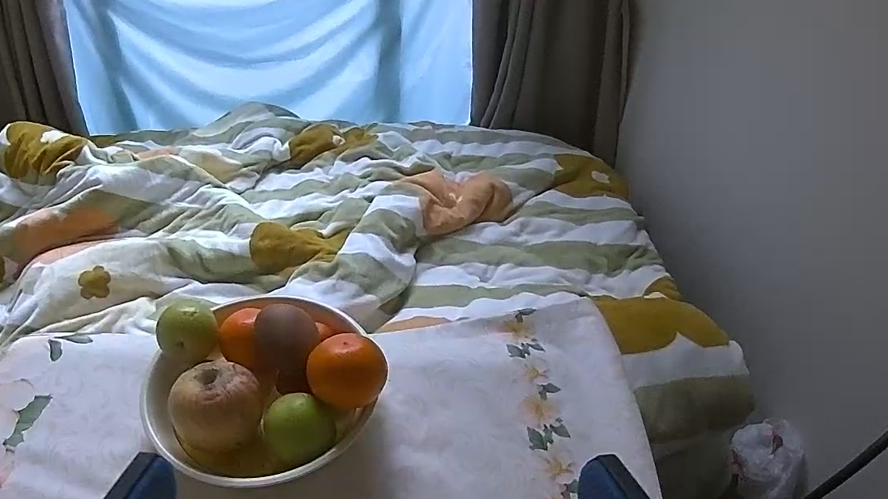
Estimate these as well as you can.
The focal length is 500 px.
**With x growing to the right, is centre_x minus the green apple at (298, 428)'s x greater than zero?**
yes

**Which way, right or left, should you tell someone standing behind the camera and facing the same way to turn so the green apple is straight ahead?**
left

